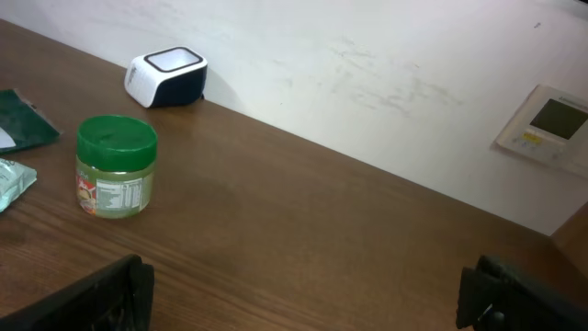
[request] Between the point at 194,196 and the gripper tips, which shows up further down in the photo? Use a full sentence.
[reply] The gripper tips are further down in the photo.
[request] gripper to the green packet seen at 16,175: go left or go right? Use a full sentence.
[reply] From the hand's current position, the green packet seen at 16,175 is to the left.
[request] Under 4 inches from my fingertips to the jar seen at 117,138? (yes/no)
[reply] no
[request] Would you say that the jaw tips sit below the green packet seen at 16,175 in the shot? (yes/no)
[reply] Yes.
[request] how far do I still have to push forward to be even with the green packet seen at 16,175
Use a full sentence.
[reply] The green packet seen at 16,175 lies ahead of the gripper tips, along the gripper axis, by 16.6 centimeters.
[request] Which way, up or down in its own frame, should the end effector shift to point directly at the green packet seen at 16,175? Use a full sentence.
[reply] In the gripper's own frame, pointing straight at the green packet seen at 16,175 requires the gripper to move down.
